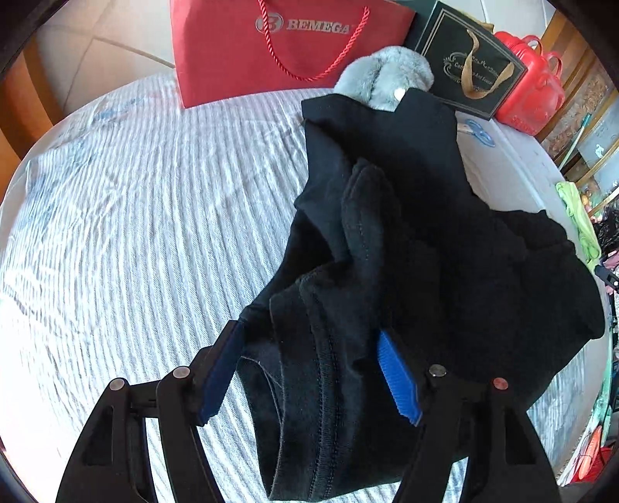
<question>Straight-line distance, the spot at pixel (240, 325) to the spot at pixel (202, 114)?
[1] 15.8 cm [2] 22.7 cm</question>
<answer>[2] 22.7 cm</answer>
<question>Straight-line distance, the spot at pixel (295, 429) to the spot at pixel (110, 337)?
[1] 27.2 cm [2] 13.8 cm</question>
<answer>[2] 13.8 cm</answer>
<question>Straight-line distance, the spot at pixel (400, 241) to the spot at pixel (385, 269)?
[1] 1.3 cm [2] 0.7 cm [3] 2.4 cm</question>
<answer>[3] 2.4 cm</answer>
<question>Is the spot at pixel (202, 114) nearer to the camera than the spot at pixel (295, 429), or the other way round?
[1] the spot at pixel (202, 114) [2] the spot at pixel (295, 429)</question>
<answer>[2] the spot at pixel (295, 429)</answer>
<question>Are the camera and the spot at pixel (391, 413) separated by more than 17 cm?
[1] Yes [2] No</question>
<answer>[2] No</answer>
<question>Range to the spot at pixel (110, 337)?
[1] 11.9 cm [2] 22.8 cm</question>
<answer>[1] 11.9 cm</answer>
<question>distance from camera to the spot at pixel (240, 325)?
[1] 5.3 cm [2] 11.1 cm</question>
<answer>[2] 11.1 cm</answer>
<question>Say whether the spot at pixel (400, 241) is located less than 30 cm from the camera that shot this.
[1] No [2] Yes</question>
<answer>[2] Yes</answer>
